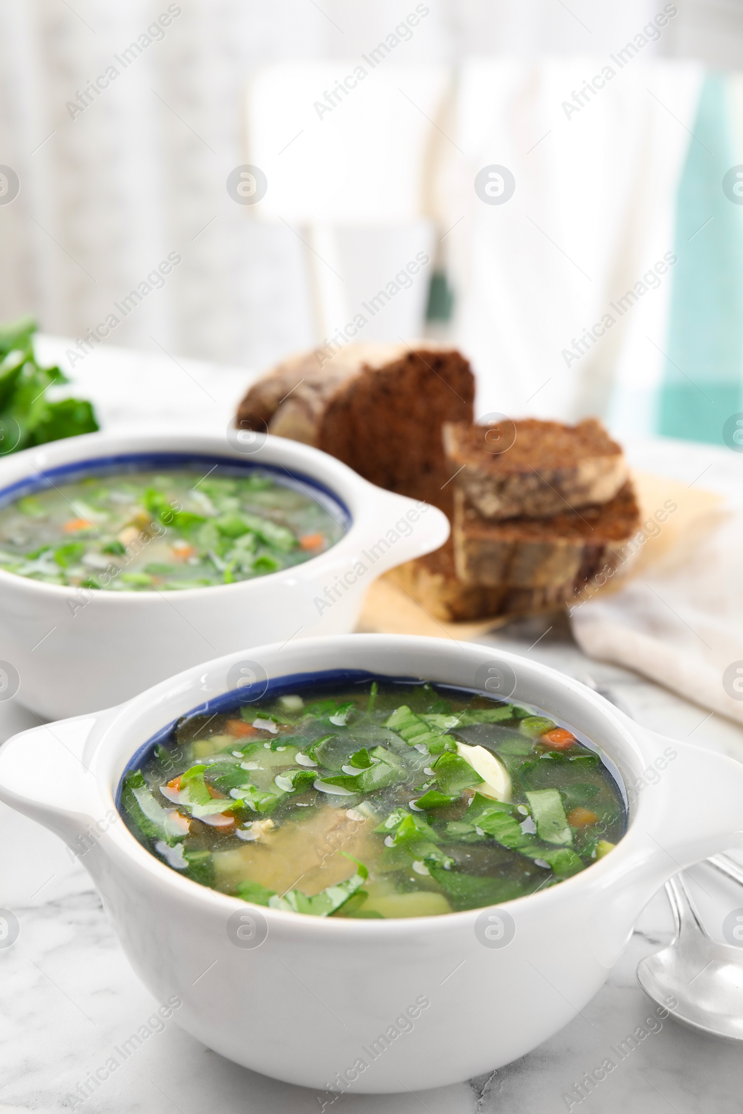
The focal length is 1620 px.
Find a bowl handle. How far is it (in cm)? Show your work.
Pixel: (404, 532)
Edge pixels: (364, 558), (437, 507)
Size in pixels = √((437 − 364)² + (558 − 507)²) = 89 px
True size ≈ 2.5 cm
Depth = focal length × true size ÷ size in pixels = 1620 × 2.5 ÷ 89 = 45.5 cm
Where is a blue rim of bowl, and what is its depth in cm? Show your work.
Pixel: (332, 676)
Edge pixels: (154, 734), (613, 761)
Size in pixels = √((613 − 154)² + (761 − 734)²) = 460 px
True size ≈ 11.2 cm
Depth = focal length × true size ÷ size in pixels = 1620 × 11.2 ÷ 460 = 39.4 cm
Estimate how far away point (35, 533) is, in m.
0.485
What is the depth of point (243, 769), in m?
0.379
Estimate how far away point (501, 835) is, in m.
0.359
